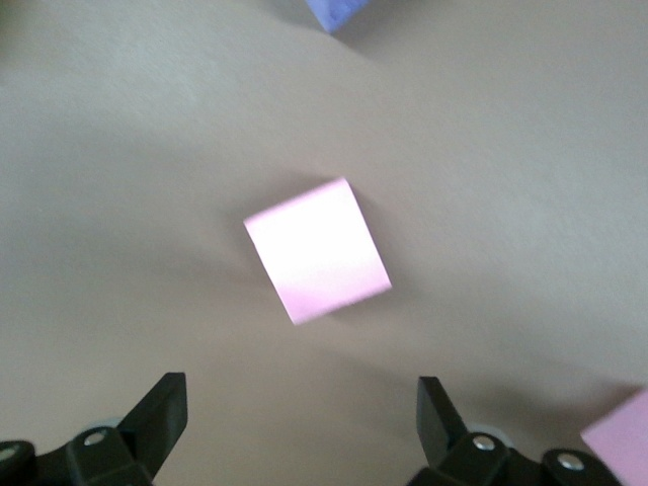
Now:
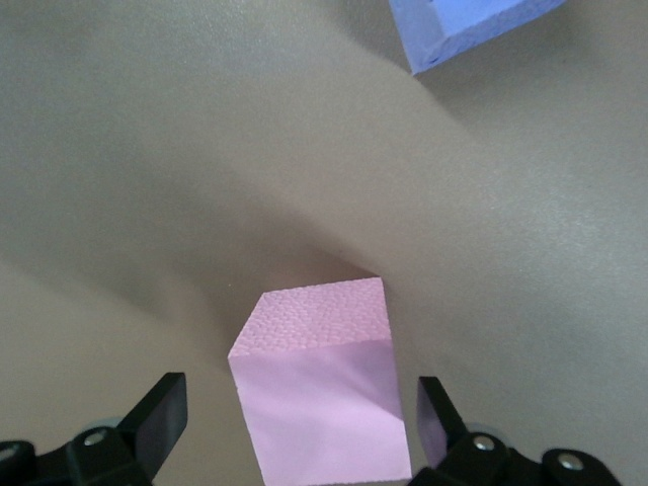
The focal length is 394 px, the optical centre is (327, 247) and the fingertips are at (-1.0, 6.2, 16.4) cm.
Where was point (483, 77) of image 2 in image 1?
[377, 25]
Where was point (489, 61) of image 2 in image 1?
[377, 13]
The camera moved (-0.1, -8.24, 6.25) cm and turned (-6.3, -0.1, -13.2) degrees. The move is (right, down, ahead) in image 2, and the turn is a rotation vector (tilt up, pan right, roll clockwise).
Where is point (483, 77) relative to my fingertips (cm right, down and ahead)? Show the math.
Same point in image 1: (377, 25)
Lens distortion: small
With the camera's turn undone = (377, 25) rotated by (6.3, 0.1, 13.2) degrees = (439, -17)
Disparity in y = -17 − 77 = -94 px
Pixels from centre = -17 − 247 = -264 px
Depth = (focal length × move down − pixels from centre × move ahead) ÷ disparity = (394 × (-8.24) − (-264) × 6.25) ÷ (-94) = (-3246.56 − (-1650)) ÷ (-94) = -1596.56 ÷ (-94) = 17.0 cm
Right of the camera = (x − centre x) × depth ÷ focal length = (483 − 327) × 17.0 ÷ 394 = 6.7 cm
Down from the camera = (y − centre y) × depth ÷ focal length = (77 − 247) × 17.0 ÷ 394 = -7.3 cm
From the fingertips = (right, down, depth) − fingertips = (6.7, -7.3, 17.0) − (-1.0, 6.2, 16.4) = (7.7, -13.5, 0.6) cm
Is that point where the fingertips would close? no
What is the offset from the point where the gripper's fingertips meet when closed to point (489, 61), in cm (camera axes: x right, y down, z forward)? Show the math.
Same point in image 1: (377, 13)
Lens distortion: small
With the camera's turn undone = (377, 13) rotated by (6.3, 0.1, 13.2) degrees = (443, -30)
Disparity in y = -30 − 61 = -91 px
Pixels from centre = -30 − 247 = -277 px
Depth = (focal length × move down − pixels from centre × move ahead) ÷ disparity = (394 × (-8.24) − (-277) × 6.25) ÷ (-91) = (-3246.56 − (-1731.25)) ÷ (-91) = -1515.31 ÷ (-91) = 16.7 cm
Right of the camera ≈ 7.0 cm
Down from the camera ≈ -8.0 cm
From the fingertips = (right, down, depth) − fingertips = (7.0, -8.0, 16.7) − (-1.0, 6.2, 16.4) = (8.0, -14.2, 0.3) cm
Is that point where the fingertips would close? no
